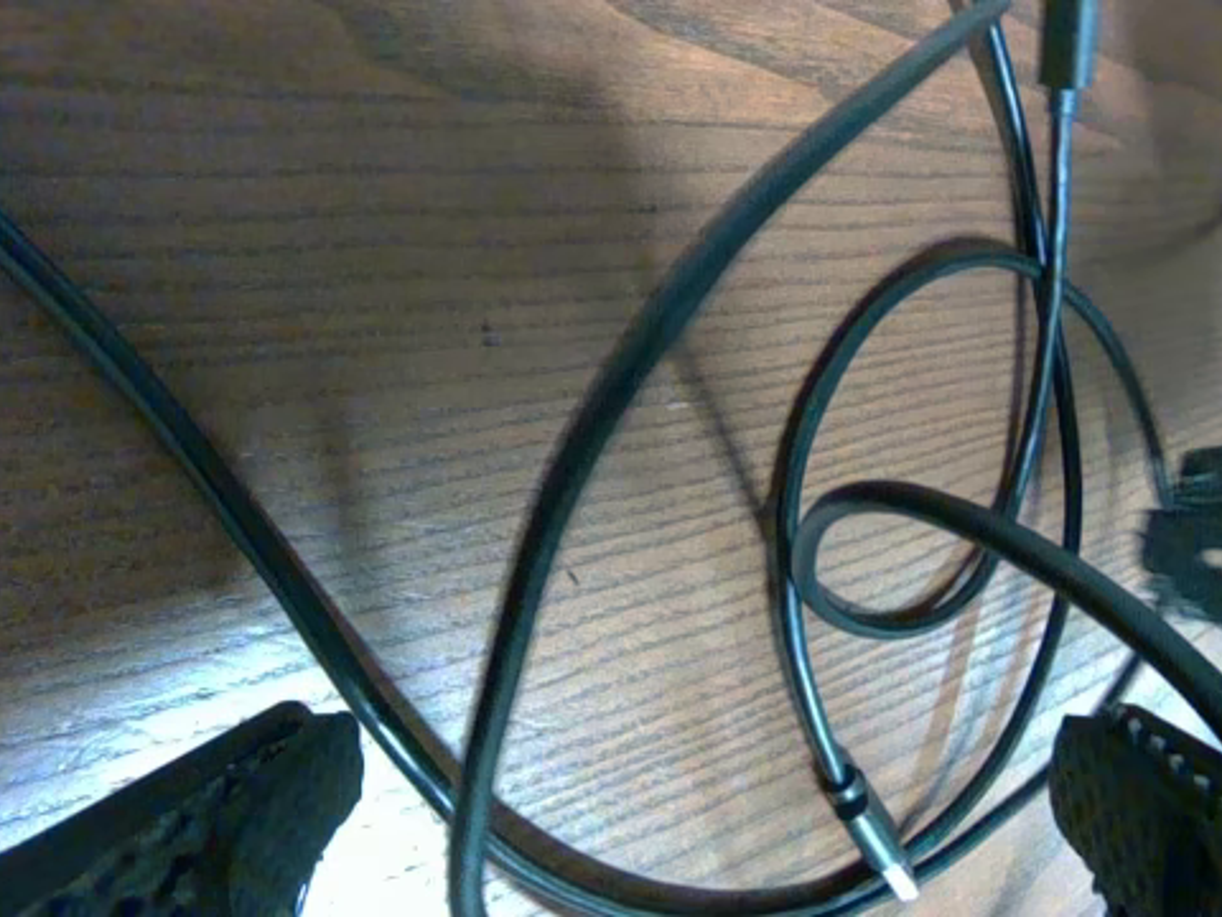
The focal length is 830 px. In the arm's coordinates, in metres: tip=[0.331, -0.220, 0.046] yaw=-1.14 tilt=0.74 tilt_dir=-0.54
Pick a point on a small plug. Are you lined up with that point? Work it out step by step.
Small plug: pixel (861, 811)
Where the gripper would land if it went straight down: (505, 640)
Error right in the image: about 0.085 m
Error up in the image: about -0.052 m
Image right, in the arm's axes = (cos(yaw), sin(yaw)) = (cos(-1.14), sin(-1.14)) = (0.418, -0.909)
Image up, in the arm's axes = (-sin(yaw), cos(yaw)) = (0.909, 0.418)
Move = error right * image right + error up * image up = 0.085 * (0.418, -0.909) + (-0.052) * (0.909, 0.418) = (-0.012, -0.099) m
Target = tip + move = (0.331, -0.220) + (-0.012, -0.099) = (0.319, -0.319) m
Distance to move = sqrt((-0.012)^2 + (-0.099)^2) = 0.100 m
Lined up (within 0.02 m)? 0.100 >= 0.02, so no
